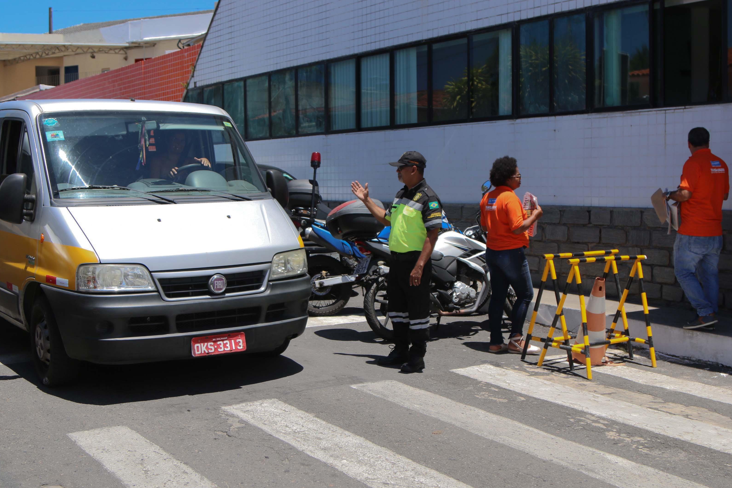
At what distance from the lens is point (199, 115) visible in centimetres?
715

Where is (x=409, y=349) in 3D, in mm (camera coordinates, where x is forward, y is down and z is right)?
(7105, 988, 405)

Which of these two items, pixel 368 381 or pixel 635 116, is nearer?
pixel 368 381

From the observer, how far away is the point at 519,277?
752cm

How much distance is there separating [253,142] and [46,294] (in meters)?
13.1

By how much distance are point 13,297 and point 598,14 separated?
803 centimetres

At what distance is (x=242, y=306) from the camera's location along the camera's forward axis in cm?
578

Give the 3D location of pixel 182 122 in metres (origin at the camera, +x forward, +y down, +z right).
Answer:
(6.99, -1.13, -1.71)

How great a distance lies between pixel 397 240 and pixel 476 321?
2.90m

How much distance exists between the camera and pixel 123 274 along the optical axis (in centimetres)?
541

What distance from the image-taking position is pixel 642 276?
290 inches

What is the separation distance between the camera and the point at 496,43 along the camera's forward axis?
11741 millimetres

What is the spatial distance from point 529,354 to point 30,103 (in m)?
5.25

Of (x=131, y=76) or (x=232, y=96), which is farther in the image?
(x=131, y=76)

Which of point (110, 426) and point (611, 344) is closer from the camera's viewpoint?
point (110, 426)

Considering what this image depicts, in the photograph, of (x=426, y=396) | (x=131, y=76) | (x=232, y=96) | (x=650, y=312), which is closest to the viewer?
(x=426, y=396)

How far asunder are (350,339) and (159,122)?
10.1 feet

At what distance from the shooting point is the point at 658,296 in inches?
369

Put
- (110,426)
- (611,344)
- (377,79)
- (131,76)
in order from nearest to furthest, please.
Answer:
1. (110,426)
2. (611,344)
3. (377,79)
4. (131,76)

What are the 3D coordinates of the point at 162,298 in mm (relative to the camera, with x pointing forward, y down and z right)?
(5470, 394, -1479)

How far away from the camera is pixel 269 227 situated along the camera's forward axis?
20.5 feet

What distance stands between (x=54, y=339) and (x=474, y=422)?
322 cm

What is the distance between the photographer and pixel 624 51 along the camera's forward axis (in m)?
9.99
